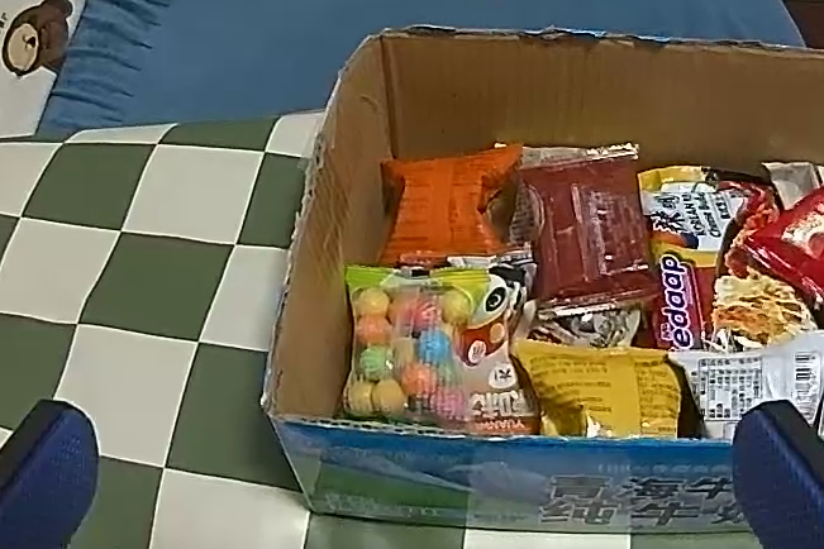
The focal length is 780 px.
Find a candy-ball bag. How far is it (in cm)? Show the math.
Position in the image: (412, 352)
Edge pixels: (351, 347), (510, 347)
Size in pixels = 510 - 351 = 159 px
Physical size: about 7.6 cm
Depth = focal length * physical size / size in pixels = 780 * 7.6 / 159 = 37.3 cm
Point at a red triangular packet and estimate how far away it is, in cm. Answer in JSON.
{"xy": [799, 235], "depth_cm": 36.9}
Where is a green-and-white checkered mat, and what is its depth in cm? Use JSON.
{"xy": [103, 280], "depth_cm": 44.1}
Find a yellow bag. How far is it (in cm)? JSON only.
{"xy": [596, 390], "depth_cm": 32.7}
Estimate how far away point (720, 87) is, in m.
0.43
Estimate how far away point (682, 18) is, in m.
1.13
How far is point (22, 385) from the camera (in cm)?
39.4
